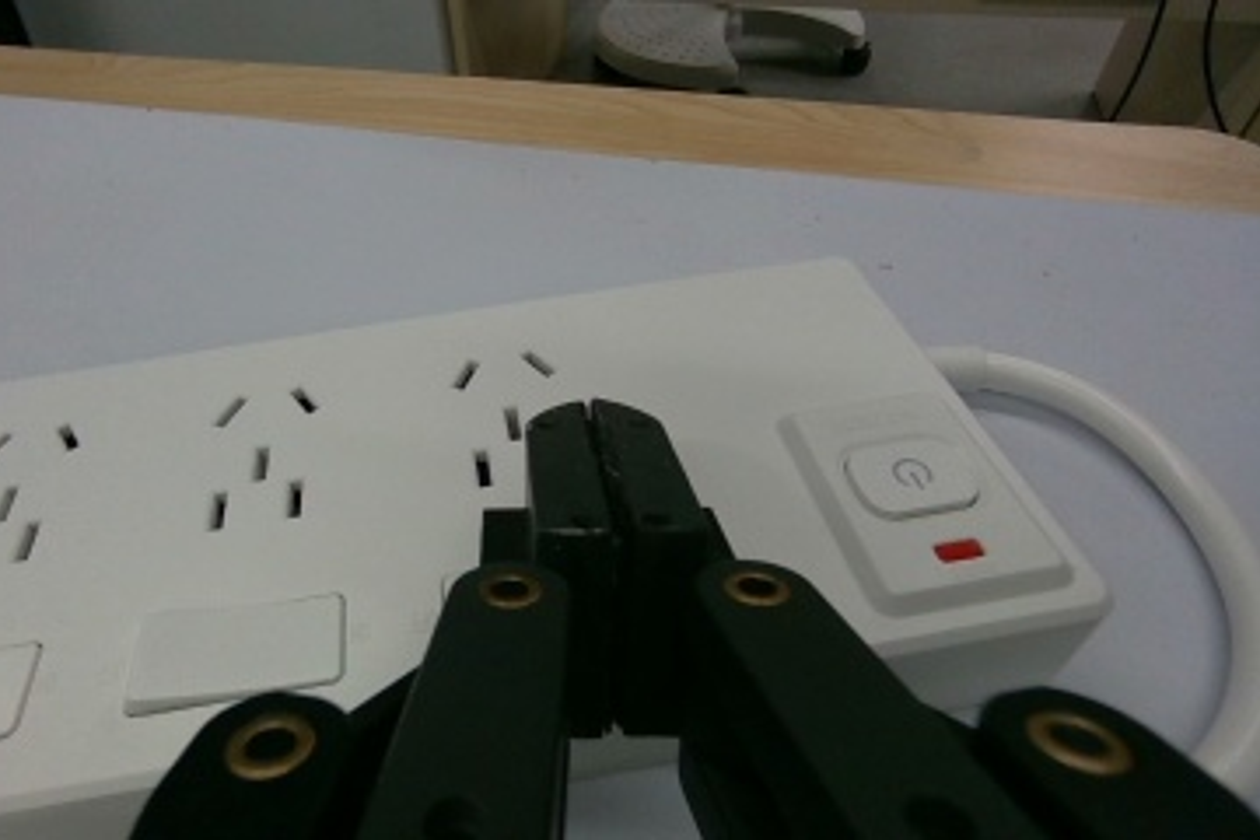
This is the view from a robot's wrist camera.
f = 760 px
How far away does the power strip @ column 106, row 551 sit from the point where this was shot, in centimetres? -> Somewhere near 12.0 centimetres.
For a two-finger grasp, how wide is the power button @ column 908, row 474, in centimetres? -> The power button @ column 908, row 474: about 1.8 centimetres.
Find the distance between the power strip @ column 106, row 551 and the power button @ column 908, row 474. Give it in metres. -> The distance is about 0.125 metres.
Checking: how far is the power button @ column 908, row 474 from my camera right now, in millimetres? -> Approximately 115 millimetres.
